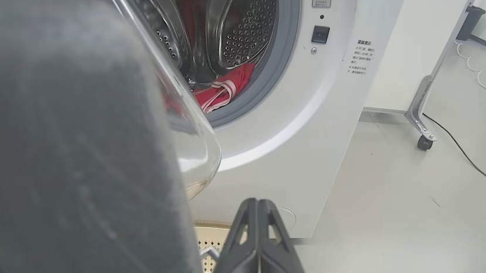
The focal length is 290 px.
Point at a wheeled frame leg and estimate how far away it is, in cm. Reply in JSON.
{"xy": [413, 113], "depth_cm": 118.9}
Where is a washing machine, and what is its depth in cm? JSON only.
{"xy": [291, 12], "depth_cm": 35.9}
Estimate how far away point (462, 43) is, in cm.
271.7
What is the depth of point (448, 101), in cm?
152.4
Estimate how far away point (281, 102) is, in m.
0.44
